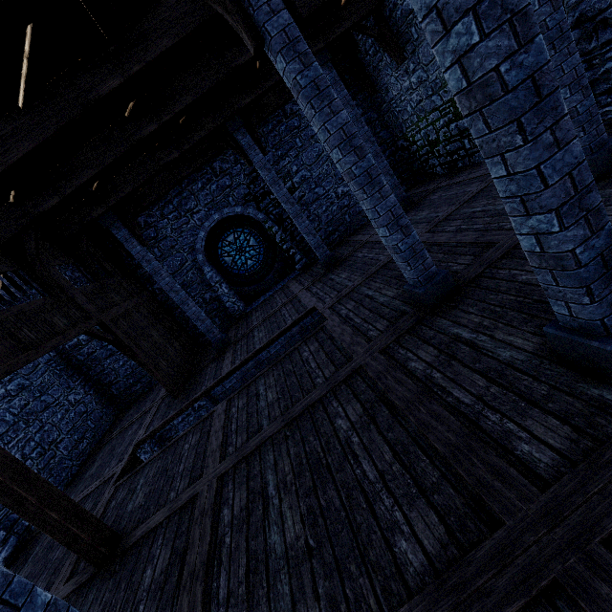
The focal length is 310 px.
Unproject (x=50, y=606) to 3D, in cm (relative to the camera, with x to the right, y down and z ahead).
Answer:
(-179, 211, 214)

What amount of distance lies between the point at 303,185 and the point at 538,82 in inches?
451

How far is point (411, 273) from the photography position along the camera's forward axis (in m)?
4.54

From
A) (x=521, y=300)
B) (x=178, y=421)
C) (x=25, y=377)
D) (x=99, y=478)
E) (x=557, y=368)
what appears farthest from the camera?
(x=178, y=421)

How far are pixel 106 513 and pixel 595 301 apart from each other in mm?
8002

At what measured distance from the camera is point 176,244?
39.5 feet

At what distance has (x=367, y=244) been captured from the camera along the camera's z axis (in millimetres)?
10117

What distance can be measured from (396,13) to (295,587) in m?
12.9

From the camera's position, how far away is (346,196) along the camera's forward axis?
12.9 m

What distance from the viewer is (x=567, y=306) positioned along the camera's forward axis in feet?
7.61

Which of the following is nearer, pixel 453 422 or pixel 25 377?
pixel 453 422

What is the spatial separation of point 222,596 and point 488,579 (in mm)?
2432

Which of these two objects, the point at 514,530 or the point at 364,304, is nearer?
the point at 514,530

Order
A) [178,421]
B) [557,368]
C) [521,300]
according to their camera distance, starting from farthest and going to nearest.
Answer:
[178,421] → [521,300] → [557,368]

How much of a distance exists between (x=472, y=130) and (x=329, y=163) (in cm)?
1145

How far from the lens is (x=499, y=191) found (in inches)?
85.5

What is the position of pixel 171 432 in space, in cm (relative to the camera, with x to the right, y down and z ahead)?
(-600, 565, 1366)

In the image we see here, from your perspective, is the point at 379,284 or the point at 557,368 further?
the point at 379,284

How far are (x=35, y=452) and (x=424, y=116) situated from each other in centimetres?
1618

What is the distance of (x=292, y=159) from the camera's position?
12195mm

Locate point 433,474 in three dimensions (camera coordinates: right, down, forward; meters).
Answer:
(1.08, 1.43, 2.60)

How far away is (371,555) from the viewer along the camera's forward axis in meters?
2.39

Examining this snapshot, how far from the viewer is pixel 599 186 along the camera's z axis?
454 cm
